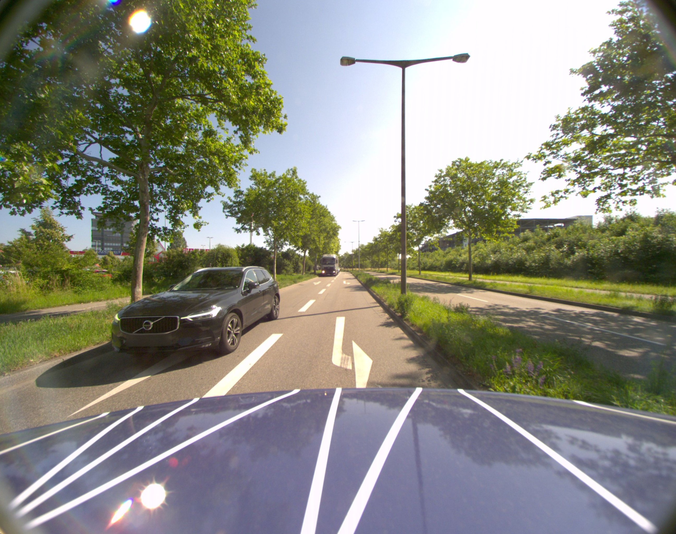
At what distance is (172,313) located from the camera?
12.7 feet

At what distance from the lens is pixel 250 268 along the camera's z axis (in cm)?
3432

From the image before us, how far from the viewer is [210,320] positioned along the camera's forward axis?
157 inches

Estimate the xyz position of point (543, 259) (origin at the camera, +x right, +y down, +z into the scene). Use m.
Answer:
(23.51, -1.19, 27.34)

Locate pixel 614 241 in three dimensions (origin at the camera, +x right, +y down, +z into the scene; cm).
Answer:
(2209, -224, 1910)

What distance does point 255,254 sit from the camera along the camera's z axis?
34.9 metres

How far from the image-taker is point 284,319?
789cm

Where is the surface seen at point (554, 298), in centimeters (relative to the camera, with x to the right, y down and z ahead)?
(1011, 137, 1114)

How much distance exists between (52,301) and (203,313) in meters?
12.3

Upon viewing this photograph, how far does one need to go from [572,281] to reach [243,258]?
3456 centimetres

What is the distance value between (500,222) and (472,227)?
2.58m

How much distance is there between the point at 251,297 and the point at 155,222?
23.9 feet

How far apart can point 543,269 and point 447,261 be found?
26353mm

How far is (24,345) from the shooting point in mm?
4337

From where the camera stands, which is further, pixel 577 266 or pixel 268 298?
pixel 577 266

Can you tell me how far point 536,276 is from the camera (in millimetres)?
26879

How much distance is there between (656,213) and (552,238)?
11208 mm

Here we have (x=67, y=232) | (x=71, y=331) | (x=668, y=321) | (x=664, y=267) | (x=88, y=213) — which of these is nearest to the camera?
(x=71, y=331)

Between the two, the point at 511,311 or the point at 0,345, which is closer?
the point at 0,345

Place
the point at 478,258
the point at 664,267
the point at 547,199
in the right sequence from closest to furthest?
the point at 547,199 → the point at 664,267 → the point at 478,258

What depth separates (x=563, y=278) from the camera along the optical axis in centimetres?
2295

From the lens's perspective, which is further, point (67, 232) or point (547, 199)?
point (67, 232)

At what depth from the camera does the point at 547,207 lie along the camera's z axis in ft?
39.3
